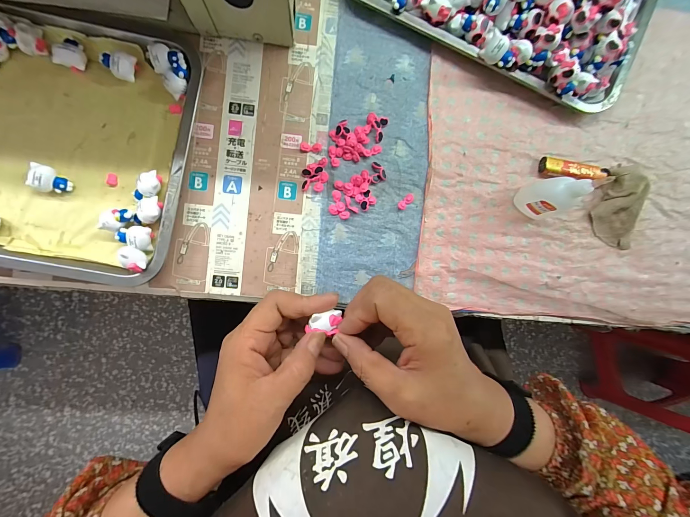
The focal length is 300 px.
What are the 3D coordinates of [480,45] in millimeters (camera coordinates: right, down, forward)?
(151, -237, 331)

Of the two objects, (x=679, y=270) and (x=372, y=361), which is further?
(x=679, y=270)

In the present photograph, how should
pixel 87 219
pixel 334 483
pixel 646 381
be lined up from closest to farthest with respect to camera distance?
pixel 334 483
pixel 87 219
pixel 646 381

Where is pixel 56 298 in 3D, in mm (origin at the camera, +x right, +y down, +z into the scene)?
(-970, 136, 1003)

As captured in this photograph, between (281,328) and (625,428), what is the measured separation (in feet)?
1.02

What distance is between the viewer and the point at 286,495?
0.19 m

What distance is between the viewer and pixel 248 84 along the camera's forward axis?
13.03 inches

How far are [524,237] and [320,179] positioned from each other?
0.25 meters

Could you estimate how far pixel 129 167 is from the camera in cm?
32.0

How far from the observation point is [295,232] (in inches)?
13.09

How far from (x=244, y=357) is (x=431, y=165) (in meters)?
0.28

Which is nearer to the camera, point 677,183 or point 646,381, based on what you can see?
point 677,183

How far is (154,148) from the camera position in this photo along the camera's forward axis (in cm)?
32.1

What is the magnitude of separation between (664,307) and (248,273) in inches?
19.20

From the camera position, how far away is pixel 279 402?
0.21 metres

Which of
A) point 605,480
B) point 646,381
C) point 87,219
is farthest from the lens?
point 646,381

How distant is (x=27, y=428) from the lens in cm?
99.3

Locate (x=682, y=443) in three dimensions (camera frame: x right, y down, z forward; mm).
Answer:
(1168, 641, 1033)

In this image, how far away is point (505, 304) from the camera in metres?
0.36

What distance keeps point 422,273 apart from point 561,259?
0.17m

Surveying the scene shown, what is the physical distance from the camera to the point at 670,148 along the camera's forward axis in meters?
0.36

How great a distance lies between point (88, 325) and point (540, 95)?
4.407 ft

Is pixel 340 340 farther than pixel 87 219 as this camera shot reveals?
No
